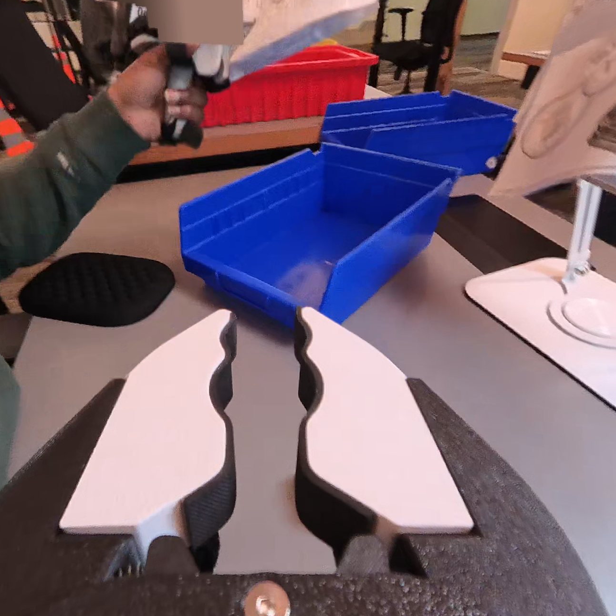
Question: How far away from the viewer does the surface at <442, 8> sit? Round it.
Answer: Approximately 129in.

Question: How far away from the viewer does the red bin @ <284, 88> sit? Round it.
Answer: Approximately 33in.

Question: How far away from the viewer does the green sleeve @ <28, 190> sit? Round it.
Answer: Approximately 17in.

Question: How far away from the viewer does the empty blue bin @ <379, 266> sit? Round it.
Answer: Approximately 17in.

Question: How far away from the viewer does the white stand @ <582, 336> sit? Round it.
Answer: Approximately 16in.

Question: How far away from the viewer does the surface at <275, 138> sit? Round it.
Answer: Approximately 32in.

